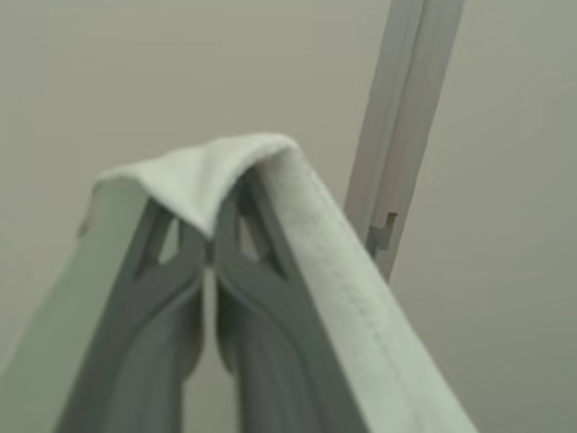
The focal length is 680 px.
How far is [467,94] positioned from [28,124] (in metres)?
0.349

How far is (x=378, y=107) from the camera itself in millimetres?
535

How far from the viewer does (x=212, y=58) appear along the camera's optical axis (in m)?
0.480

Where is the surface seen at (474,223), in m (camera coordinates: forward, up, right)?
(0.614, -0.004, 0.161)

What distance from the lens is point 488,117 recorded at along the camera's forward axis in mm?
577

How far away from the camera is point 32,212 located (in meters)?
0.484

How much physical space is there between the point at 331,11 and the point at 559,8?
20.0 cm

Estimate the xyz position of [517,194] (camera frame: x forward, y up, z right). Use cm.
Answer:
(61.5, 2.1, 19.8)

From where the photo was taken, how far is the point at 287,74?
502 mm

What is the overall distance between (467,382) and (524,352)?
6.2cm

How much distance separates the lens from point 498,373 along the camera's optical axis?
687 mm

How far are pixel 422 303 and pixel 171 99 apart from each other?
11.72 inches

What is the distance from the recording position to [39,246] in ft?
1.623

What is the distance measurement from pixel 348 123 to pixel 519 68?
0.156m

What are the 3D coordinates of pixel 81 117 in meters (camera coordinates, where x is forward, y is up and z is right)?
(0.469, 0.070, -0.148)

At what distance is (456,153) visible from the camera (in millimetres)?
582

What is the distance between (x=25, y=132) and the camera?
46.1 centimetres
